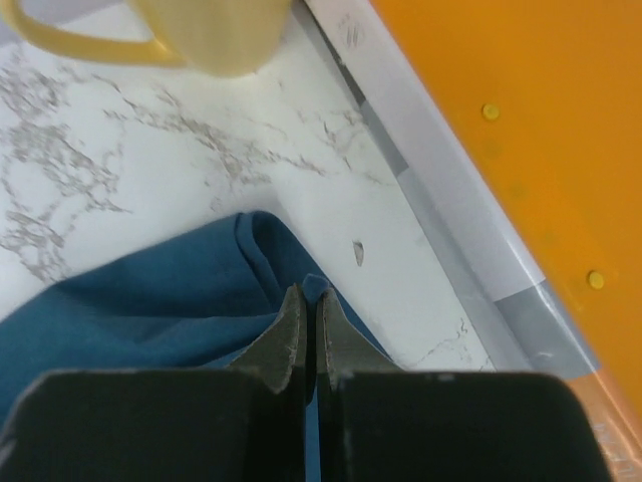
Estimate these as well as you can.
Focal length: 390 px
What's the depth of the point at (148, 131) in this frame? No need to be exact. Spell it out.
Answer: Two hundred two millimetres.
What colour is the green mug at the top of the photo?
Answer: Yellow
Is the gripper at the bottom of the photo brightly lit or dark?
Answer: The gripper looks dark, with little detail visible on it.
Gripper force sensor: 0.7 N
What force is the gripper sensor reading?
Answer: 0.7 N
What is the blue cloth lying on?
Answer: A white marble-patterned surface
